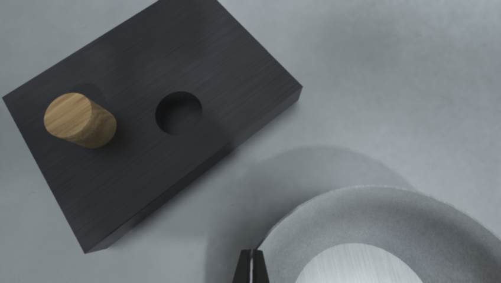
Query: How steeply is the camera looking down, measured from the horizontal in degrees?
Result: 73°
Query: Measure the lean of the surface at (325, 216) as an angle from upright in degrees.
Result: 47°
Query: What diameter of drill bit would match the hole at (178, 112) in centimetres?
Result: 3.4 cm
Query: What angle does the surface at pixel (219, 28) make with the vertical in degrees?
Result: 90°
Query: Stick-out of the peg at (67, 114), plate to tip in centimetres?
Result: 2.6 cm
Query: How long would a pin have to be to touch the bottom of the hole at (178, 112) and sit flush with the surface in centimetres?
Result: 1.4 cm
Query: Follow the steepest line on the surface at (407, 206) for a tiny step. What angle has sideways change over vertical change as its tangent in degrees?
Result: 35°
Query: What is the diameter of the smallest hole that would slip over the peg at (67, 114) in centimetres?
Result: 2.9 cm
